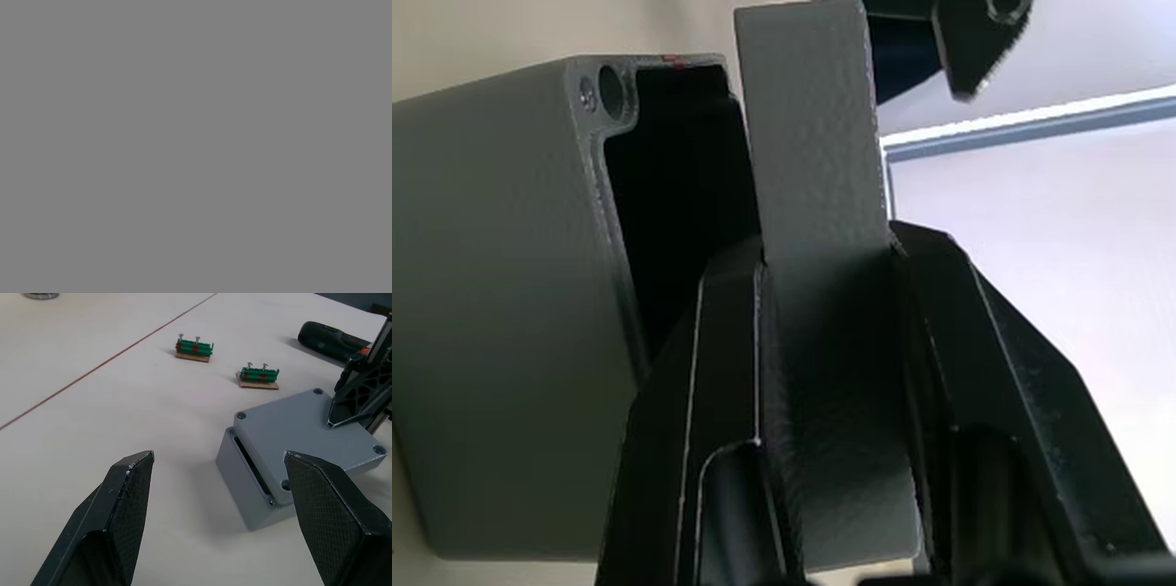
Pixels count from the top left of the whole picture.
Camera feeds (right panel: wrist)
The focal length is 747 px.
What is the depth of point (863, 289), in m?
0.091
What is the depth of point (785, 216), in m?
0.093
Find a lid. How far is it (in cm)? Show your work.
Pixel: (822, 324)
Opposite edges: (793, 3), (850, 564)
Apparent size = sqrt((850 - 793)^2 + (564 - 3)^2) = 564 px
Physical size ≈ 7.1 cm
Distance from the camera = focal length * physical size / apparent size = 747 * 7.1 / 564 = 9.4 cm
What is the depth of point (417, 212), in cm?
10.1
